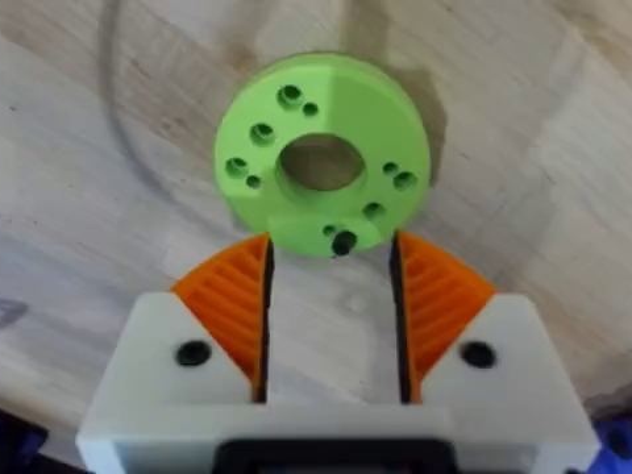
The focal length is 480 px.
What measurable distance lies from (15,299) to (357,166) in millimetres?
216

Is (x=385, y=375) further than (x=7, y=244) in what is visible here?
Yes

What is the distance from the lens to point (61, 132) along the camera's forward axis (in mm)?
216

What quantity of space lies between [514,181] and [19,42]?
0.710ft

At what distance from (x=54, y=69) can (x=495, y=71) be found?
0.179m

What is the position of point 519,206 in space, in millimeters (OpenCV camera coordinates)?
(95, -15, 224)

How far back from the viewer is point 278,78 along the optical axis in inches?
6.90

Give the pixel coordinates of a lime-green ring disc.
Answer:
[321, 150]

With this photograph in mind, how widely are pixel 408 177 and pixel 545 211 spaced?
0.074 meters

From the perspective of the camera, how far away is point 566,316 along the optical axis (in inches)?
10.34

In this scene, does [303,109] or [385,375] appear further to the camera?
[385,375]

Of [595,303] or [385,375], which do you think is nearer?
[595,303]

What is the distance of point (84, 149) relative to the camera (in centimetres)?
22.1

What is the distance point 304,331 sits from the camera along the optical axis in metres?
0.283

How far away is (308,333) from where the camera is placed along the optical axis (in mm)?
284

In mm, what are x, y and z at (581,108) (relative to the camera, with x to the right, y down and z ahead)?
(109, -53, 195)

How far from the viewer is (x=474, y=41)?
0.182m

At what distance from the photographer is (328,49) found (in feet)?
0.614
